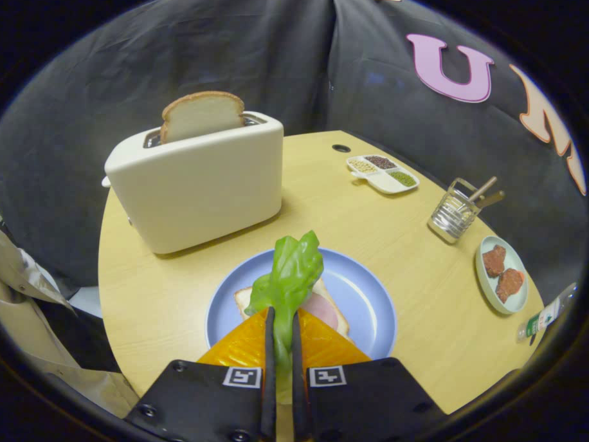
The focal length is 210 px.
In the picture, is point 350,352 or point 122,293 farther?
point 122,293

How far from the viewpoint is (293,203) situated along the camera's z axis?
0.38m

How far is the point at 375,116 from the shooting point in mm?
623

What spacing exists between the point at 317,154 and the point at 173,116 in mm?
441

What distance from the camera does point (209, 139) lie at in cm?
18.8

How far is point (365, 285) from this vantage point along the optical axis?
240 mm

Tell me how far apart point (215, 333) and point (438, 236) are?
41.6cm

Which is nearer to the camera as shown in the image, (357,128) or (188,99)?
(188,99)

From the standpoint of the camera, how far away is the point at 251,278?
0.783ft

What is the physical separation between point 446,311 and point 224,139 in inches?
15.69

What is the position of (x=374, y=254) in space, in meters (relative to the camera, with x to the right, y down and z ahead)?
(0.126, 0.059, 0.310)

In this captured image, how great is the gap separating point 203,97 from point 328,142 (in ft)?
1.73

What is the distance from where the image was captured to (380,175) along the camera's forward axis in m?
0.46

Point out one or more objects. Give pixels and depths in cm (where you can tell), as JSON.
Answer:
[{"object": "bottle", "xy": [546, 317]}, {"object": "leafy greens", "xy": [289, 273], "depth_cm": 14.9}, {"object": "blue plate", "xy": [364, 293], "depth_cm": 23.7}, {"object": "wooden table", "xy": [416, 260], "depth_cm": 30.3}, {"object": "cream toaster", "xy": [197, 183], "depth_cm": 21.5}]

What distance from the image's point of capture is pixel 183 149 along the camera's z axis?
176mm

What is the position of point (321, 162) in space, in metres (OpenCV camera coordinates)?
(0.070, -0.171, 0.514)

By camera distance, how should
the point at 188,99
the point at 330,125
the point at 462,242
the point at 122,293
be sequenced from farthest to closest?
the point at 330,125, the point at 462,242, the point at 122,293, the point at 188,99

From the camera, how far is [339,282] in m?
0.25
